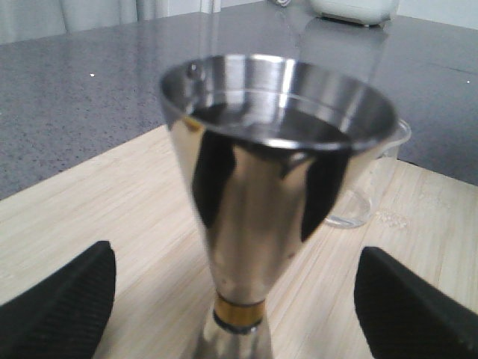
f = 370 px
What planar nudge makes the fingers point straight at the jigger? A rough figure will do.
right by 1 cm, up by 4 cm
